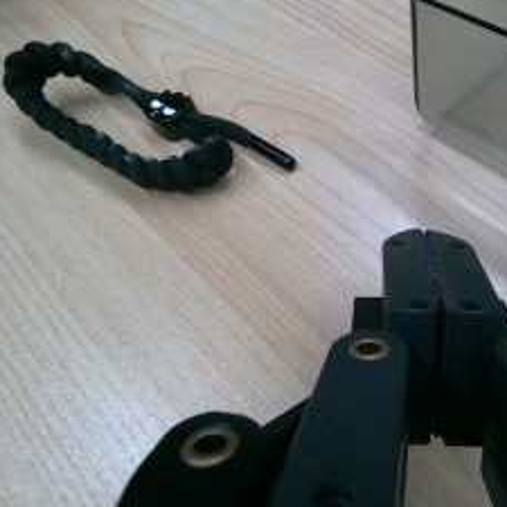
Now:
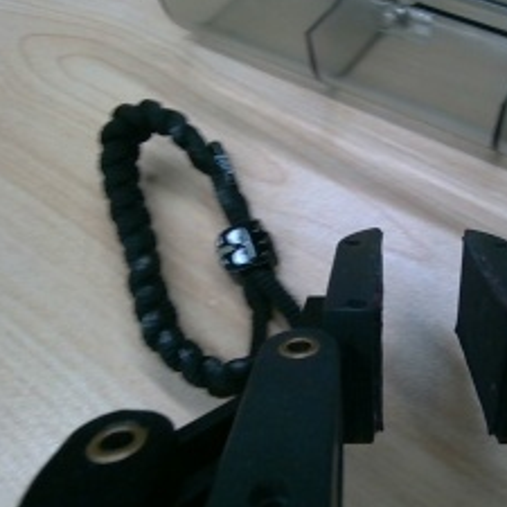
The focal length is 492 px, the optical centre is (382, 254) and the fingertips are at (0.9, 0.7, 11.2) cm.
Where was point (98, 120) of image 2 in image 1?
[319, 224]
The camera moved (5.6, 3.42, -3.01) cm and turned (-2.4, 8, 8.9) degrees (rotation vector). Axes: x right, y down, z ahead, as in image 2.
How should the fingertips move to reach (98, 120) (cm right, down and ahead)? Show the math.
Same point in image 1: (319, 224)
Lens distortion: small
Without the rotation = (319, 224) rotated by (2.4, -8, -8.9) degrees = (242, 218)
Parallax in x = 242 - 98 = 144 px
Pixels from centre = 242 - 382 = -140 px
Depth = (focal length · move right - pixels from centre · move ahead) / parallax = (492 · 5.6 - (-140) · (-3.01)) / 144 = (2755.2 - 421.4) / 144 = 2333.8 / 144 = 16.2 cm
Right of the camera = (x - centre x) · depth / focal length = (98 - 382) · 16.2 / 492 = -9.4 cm
Down from the camera = (y - centre y) · depth / focal length = (120 - 254) · 16.2 / 492 = -4.4 cm
From the fingertips = (right, down, depth) - fingertips = (-9.4, -4.4, 16.2) - (0.9, 0.7, 11.2) = (-10.3, -5.1, 5.0) cm
Would the fingertips close on that exact spot? no
